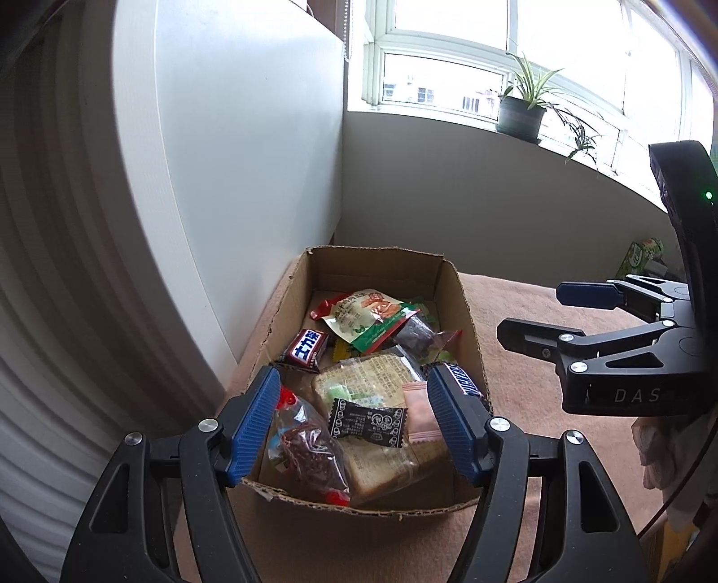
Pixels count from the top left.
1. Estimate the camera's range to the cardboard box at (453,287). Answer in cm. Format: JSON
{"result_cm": 27.7}
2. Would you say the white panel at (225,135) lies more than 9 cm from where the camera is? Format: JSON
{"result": true}
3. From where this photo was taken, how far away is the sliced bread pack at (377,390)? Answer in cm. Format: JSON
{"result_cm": 19.8}
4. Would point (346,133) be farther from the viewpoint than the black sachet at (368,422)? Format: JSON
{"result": true}
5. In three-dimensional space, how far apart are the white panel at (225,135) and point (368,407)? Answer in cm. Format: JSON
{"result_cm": 24.2}
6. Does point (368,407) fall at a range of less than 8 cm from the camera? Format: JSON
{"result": false}
